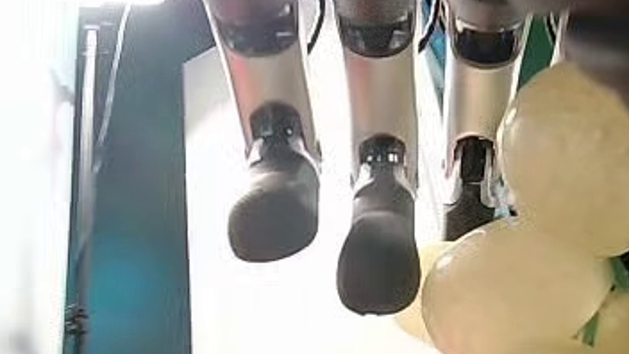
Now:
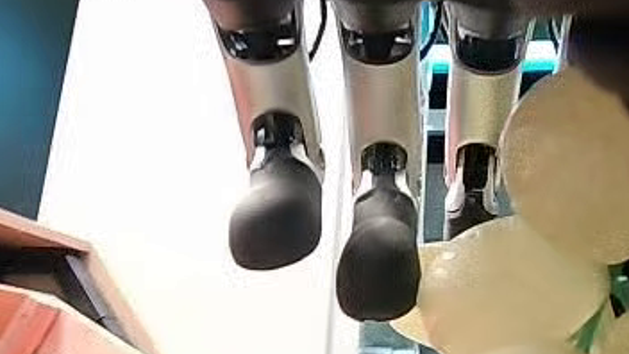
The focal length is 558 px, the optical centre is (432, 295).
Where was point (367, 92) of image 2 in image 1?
moved
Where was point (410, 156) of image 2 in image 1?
on the gripper
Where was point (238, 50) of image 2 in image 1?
on the gripper
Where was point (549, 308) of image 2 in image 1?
moved
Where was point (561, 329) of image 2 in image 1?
moved
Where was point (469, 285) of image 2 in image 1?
moved
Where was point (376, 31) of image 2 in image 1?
on the gripper
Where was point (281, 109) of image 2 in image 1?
on the gripper
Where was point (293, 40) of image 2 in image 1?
on the gripper
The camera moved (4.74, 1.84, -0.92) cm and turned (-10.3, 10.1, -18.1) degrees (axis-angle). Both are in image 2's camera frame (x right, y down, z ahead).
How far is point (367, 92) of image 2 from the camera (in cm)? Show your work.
Match in image 1: it moved, so can't triangulate
Depth by eye ≈ 12.9 cm
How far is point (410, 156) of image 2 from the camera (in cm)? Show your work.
Match in image 1: it moves with the camera, so can't triangulate
Depth by eye ≈ 14.1 cm
